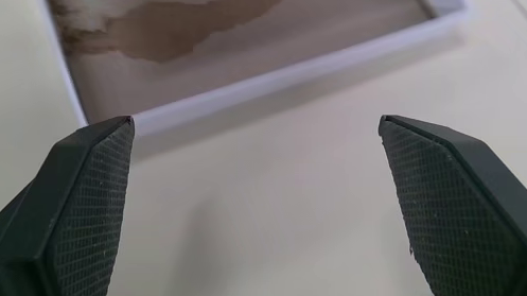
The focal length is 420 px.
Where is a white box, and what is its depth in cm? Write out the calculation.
Pixel: (213, 35)
Edges: (46, 30), (468, 9)
Size in the image = sqrt((468 - 46)**2 + (30 - 9)**2) = 423 px
Actual size ~ 20.0 cm
Depth = focal length * actual size / size in the image = 420 * 20.0 / 423 = 19.9 cm
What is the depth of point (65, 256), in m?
0.061
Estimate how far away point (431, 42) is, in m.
0.197
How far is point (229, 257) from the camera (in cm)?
15.2
